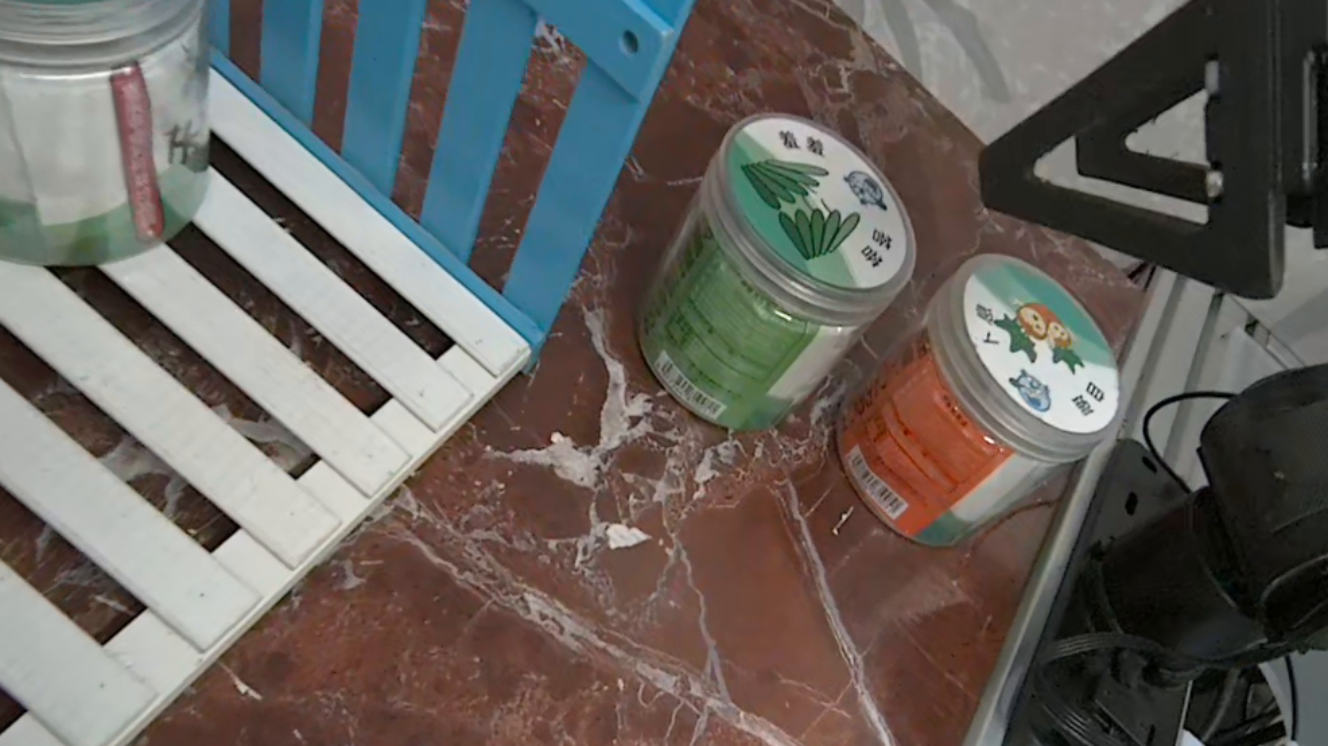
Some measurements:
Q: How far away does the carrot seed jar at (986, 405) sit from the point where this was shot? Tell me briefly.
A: Approximately 333 millimetres.
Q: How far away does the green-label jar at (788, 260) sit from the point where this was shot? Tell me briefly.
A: Approximately 312 millimetres.
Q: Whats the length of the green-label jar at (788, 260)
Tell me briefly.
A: Probably 114 millimetres.
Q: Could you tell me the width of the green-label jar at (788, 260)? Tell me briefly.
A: Probably around 74 millimetres.
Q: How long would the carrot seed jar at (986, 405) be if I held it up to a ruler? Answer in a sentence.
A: My estimate is 115 millimetres.
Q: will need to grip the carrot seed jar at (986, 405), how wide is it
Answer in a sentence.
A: I'd estimate 73 millimetres.
